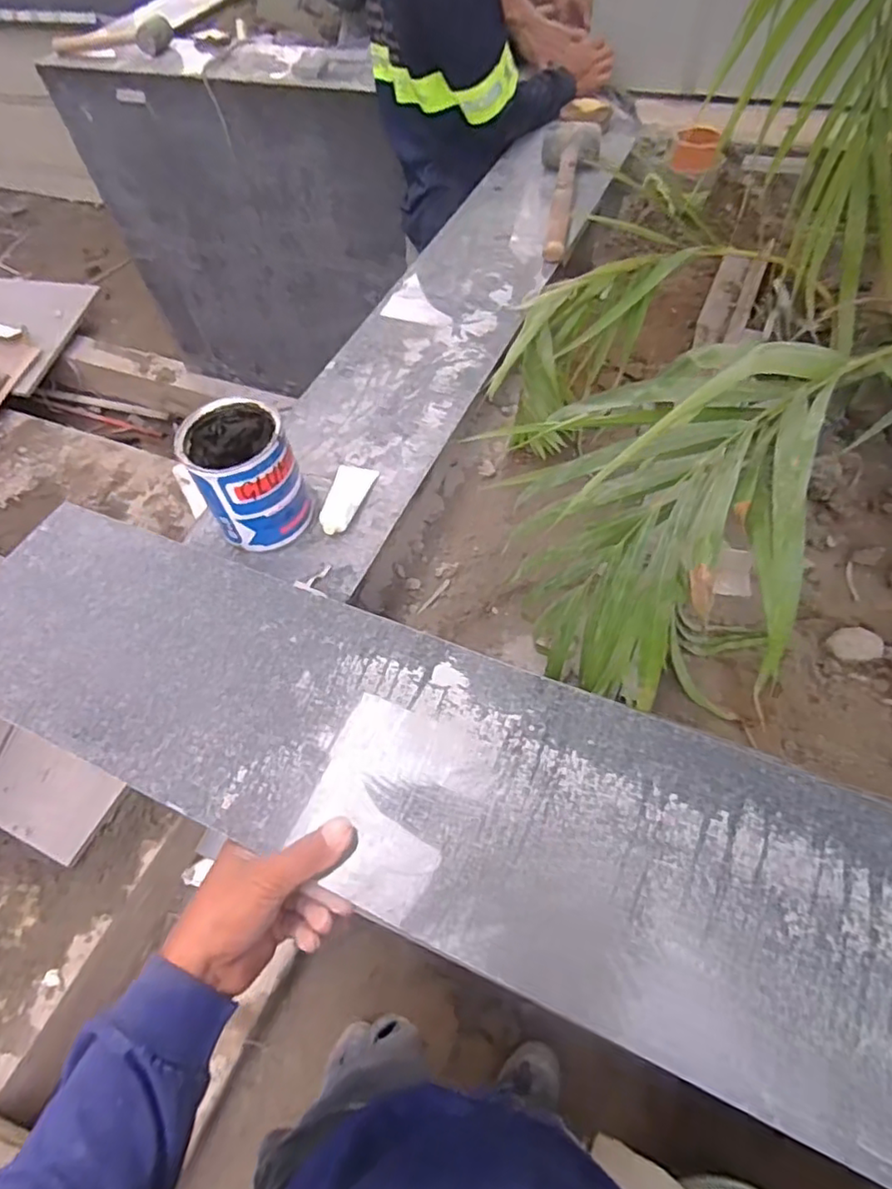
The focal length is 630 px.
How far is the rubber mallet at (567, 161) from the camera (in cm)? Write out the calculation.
Edges: (579, 120), (551, 264)
True size ≈ 23.3 cm
Size in pixels = sqrt((579 - 551)^2 + (264 - 120)^2) = 147 px
Depth = focal length * true size / size in pixels = 630 * 23.3 / 147 = 99.9 cm
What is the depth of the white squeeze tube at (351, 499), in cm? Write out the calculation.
Edges: (361, 467), (327, 535)
True size ≈ 8.3 cm
Size in pixels = sqrt((361 - 327)^2 + (535 - 467)^2) = 76 px
Depth = focal length * true size / size in pixels = 630 * 8.3 / 76 = 68.8 cm
